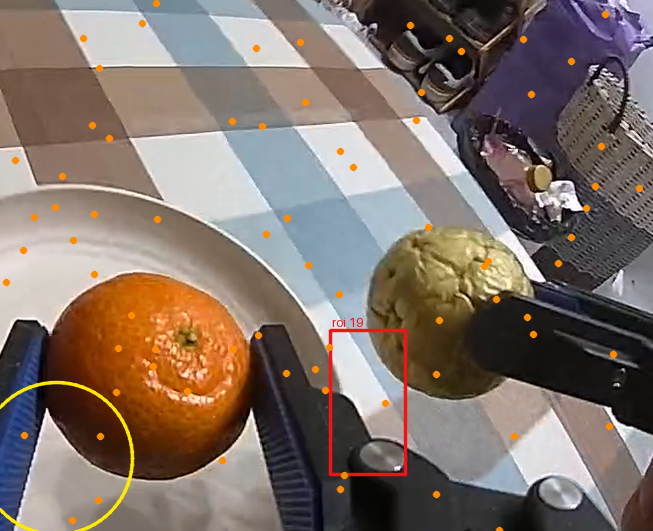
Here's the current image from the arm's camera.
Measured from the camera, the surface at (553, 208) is 1005 millimeters away.
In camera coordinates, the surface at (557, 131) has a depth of 1214 millimeters.
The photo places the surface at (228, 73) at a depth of 433 millimeters.
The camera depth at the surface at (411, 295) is 176 millimeters.
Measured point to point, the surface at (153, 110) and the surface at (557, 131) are 1060 millimeters apart.
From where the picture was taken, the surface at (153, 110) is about 363 millimeters away.
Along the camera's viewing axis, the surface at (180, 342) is 111 millimeters out.
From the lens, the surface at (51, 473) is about 207 millimeters away.
